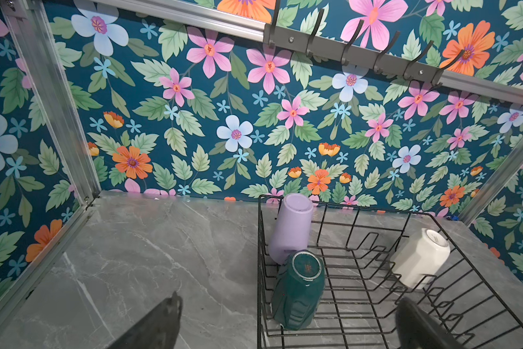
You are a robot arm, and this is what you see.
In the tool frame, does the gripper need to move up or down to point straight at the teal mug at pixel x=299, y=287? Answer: down
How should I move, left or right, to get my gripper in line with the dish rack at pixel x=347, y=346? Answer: right
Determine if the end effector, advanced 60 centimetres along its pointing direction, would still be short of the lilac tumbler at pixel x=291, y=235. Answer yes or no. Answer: No
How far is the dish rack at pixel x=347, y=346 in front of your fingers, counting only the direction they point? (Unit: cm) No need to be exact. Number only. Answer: 17
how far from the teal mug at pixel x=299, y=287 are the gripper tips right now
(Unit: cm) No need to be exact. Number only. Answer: 24
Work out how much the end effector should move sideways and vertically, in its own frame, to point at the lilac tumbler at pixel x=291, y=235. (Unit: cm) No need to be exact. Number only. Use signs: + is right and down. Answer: 1, 19
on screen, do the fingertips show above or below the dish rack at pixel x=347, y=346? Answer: Above
